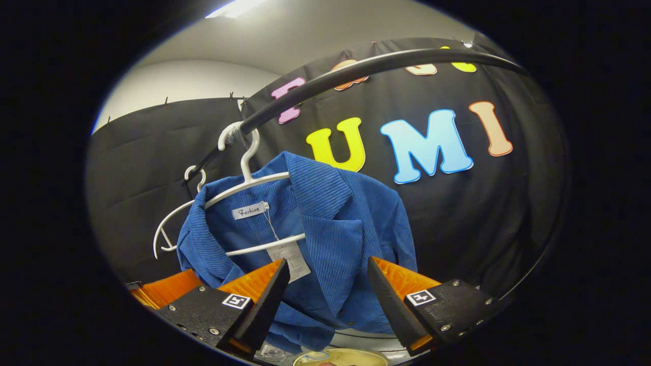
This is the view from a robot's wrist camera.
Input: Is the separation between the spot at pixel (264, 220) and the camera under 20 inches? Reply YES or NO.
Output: YES
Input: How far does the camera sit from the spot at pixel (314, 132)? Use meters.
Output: 0.827 meters
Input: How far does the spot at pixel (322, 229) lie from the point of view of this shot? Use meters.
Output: 0.203 meters
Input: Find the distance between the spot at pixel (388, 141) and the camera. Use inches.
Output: 25.5 inches
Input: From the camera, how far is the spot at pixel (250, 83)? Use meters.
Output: 1.705 meters
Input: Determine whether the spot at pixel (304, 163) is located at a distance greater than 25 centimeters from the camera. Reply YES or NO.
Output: NO
